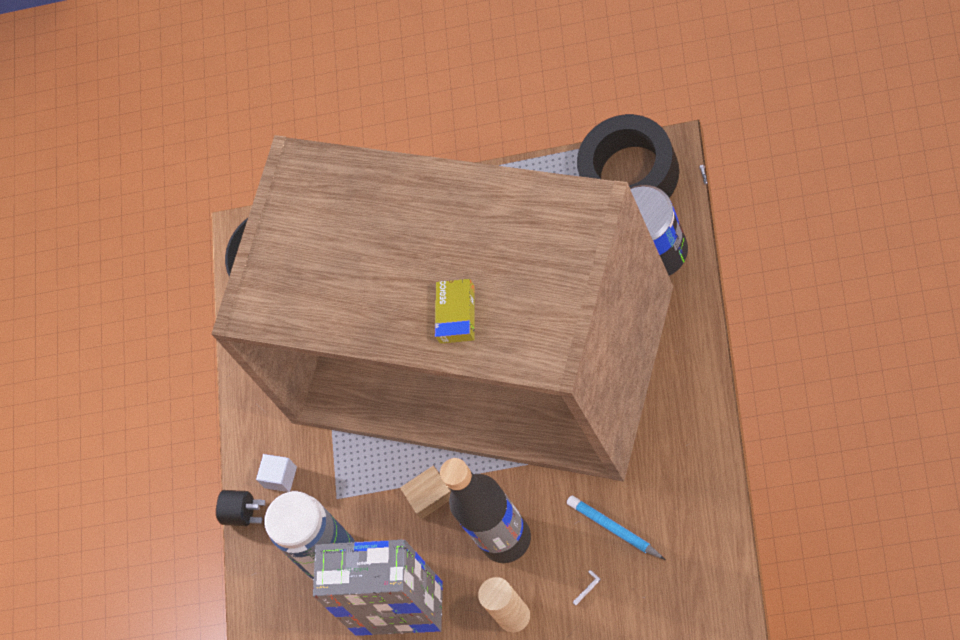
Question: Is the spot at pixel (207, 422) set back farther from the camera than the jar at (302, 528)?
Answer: yes

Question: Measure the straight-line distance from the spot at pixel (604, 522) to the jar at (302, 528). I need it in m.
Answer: 0.34 m

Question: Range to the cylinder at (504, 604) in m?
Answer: 2.64 m

